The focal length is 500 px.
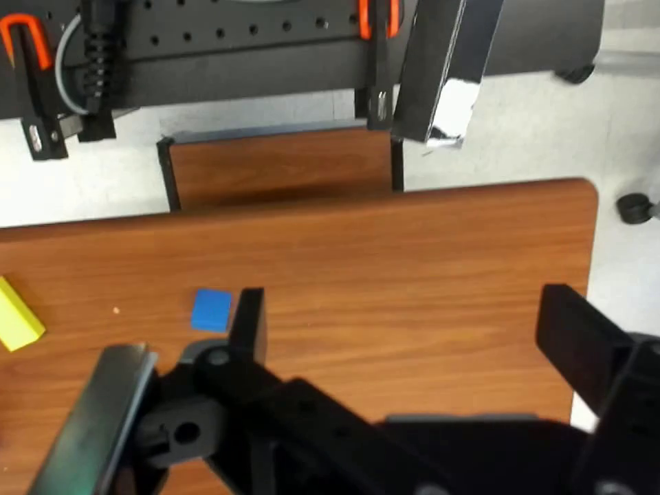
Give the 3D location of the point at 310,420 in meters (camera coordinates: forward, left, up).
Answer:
(0.086, 0.003, -0.030)

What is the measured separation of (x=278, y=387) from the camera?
95 millimetres

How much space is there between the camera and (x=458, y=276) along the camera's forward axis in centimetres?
42.9

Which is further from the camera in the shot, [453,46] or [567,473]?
[453,46]

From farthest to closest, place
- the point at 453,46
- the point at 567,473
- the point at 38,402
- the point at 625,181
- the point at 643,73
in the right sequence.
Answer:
the point at 625,181 → the point at 643,73 → the point at 38,402 → the point at 453,46 → the point at 567,473

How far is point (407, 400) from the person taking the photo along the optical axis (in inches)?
18.81

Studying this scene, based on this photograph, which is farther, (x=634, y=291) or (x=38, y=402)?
(x=634, y=291)

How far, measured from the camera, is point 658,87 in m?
1.12

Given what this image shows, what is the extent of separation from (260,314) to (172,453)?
41 mm

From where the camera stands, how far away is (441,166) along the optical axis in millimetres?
1185

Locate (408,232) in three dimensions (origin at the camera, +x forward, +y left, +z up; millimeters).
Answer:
(415, -64, 13)

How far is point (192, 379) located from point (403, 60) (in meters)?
0.36

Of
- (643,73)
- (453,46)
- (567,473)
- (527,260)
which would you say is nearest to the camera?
(567,473)

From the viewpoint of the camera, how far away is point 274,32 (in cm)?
38.7

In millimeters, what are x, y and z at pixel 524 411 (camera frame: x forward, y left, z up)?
(485, -185, -157)

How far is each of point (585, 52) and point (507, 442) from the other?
16.14 inches

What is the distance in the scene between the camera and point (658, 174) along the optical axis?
119.8 cm

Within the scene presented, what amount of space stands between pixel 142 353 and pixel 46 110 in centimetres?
36.3

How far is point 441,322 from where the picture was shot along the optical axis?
1.463 ft

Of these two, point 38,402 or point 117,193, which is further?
point 117,193

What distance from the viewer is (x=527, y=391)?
475 mm

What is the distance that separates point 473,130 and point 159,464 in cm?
115.0

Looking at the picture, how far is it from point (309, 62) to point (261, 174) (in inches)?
10.58
